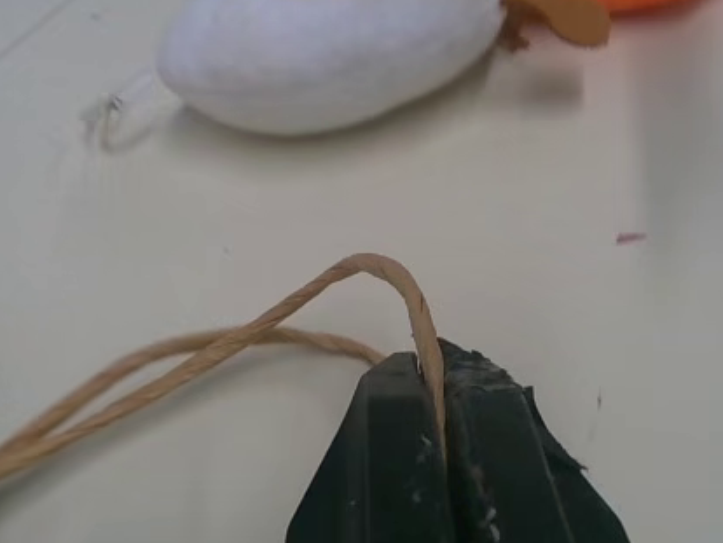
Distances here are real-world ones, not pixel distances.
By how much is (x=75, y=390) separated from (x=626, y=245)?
0.117 m

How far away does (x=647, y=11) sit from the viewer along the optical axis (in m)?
0.223

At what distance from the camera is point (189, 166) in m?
0.199

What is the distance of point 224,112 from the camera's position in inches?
7.38

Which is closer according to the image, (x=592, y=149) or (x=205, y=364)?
(x=205, y=364)

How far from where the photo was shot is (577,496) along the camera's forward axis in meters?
0.066

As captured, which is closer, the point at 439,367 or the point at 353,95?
the point at 439,367

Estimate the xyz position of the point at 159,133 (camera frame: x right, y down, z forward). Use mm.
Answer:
(-61, -42, 214)

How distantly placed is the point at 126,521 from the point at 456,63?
13.6 cm

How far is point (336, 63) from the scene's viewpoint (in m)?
0.174

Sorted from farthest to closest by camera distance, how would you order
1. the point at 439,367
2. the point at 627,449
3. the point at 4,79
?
1. the point at 4,79
2. the point at 627,449
3. the point at 439,367

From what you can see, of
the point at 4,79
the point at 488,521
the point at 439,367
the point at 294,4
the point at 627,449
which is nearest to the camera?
the point at 488,521

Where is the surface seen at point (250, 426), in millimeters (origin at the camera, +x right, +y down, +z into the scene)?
(-20, 28, 126)

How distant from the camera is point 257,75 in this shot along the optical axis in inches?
6.95

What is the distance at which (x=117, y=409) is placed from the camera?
130mm

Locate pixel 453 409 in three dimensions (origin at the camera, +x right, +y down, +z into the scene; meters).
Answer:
(0.010, 0.015, 0.073)

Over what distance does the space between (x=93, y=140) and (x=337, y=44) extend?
0.295 ft

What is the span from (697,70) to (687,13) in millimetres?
35

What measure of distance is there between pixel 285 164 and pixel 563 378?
0.100 metres

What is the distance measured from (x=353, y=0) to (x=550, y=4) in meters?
0.050

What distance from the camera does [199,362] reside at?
0.134 metres

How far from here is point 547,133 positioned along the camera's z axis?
185 millimetres

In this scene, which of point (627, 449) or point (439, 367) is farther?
point (627, 449)
